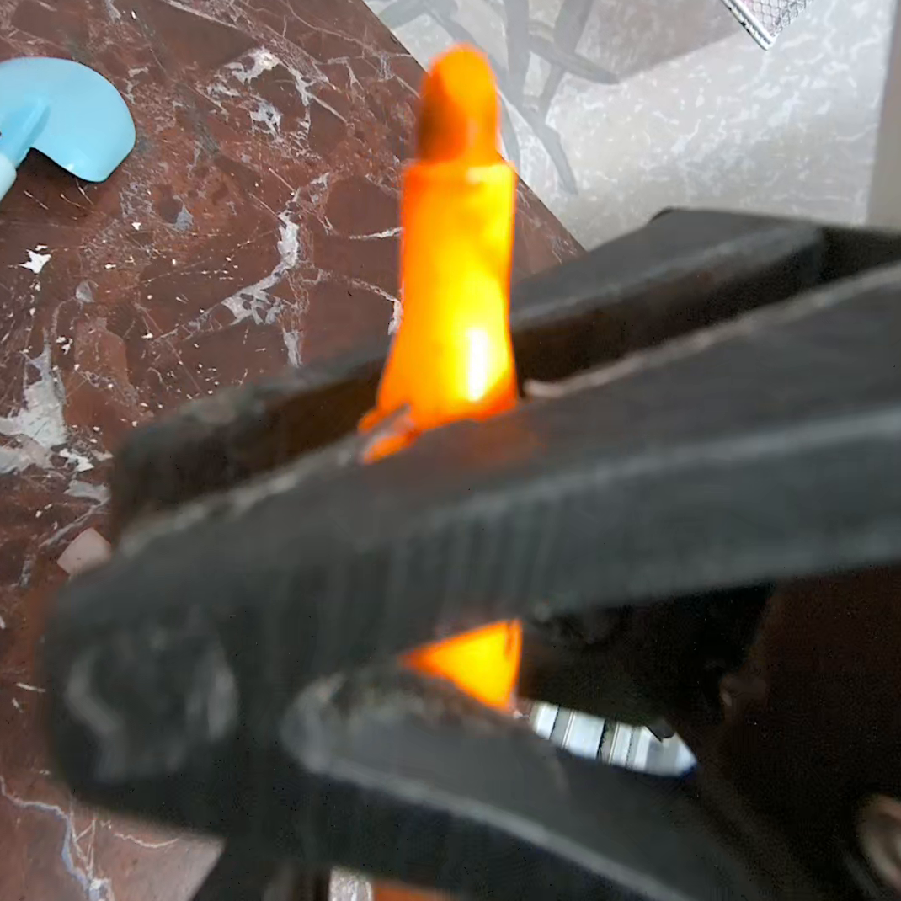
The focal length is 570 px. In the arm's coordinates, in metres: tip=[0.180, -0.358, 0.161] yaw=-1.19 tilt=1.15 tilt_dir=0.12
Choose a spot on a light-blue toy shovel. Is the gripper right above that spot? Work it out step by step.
Light-blue toy shovel: pixel (50, 106)
Where the gripper would land: (400, 721)
Gap right in the image ≈ -0.122 m
Gap up in the image ≈ 0.248 m
Image right, in the arm's axes = (cos(yaw), sin(yaw)) = (cos(-1.19), sin(-1.19)) = (0.372, -0.928)
Image up, in the arm's axes = (-sin(yaw), cos(yaw)) = (0.928, 0.372)
Move = gap right * image right + gap up * image up = -0.122 * (0.372, -0.928) + 0.248 * (0.928, 0.372) = (0.185, 0.205) m
New position = tip + move = (0.180, -0.358) + (0.185, 0.205) = (0.365, -0.153) m
Length of the move = sqrt(0.185^2 + 0.205^2) = 0.276 m
Lined up (within 0.02 m)? 0.276 >= 0.02, so no
